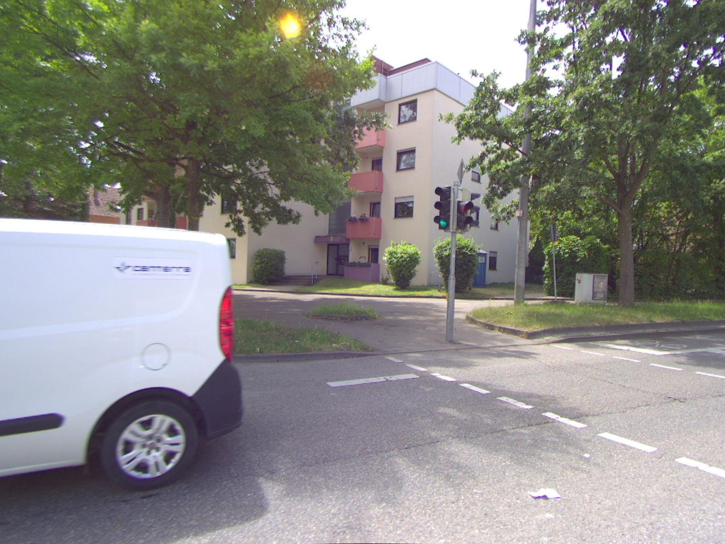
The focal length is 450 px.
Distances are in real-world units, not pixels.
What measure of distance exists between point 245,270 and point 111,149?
7512 mm

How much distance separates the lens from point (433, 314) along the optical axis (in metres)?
13.7

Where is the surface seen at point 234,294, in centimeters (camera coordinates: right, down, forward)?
(-96, 16, 337)

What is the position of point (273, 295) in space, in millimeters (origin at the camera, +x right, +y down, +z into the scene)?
(-692, 180, 3494)

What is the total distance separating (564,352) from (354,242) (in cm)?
2142

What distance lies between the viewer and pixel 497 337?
9.89 m

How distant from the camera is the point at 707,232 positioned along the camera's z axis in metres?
21.7

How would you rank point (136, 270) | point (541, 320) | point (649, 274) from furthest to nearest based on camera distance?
point (649, 274) > point (541, 320) > point (136, 270)

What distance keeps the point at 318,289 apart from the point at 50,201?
46.9m

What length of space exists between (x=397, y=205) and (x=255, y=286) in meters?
25.4

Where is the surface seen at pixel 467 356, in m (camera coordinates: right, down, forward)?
(1.86, 1.45, 7.90)

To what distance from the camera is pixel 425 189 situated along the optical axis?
25207 mm

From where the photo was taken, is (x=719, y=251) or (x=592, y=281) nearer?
(x=592, y=281)

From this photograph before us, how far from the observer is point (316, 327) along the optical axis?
12.1 feet

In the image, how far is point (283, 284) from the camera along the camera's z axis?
357 cm

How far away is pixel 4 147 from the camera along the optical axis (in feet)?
23.6

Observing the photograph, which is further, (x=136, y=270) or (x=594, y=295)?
(x=594, y=295)

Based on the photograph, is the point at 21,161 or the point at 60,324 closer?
the point at 60,324

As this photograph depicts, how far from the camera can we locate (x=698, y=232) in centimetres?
2124

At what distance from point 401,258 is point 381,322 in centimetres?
1134

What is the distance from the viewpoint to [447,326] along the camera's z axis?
979cm

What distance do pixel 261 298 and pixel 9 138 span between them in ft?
22.0

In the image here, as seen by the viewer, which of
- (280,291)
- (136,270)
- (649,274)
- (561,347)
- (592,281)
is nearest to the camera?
(136,270)
